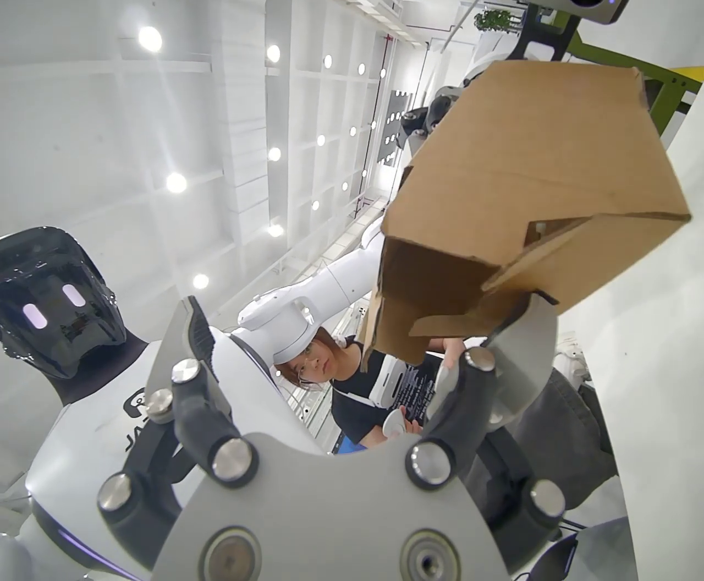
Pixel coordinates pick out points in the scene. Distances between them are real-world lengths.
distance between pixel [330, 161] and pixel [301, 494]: 665 cm
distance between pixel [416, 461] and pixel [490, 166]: 9 cm
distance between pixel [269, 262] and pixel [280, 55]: 365 cm
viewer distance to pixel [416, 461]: 6 cm
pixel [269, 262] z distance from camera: 566 cm
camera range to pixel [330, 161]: 606 cm
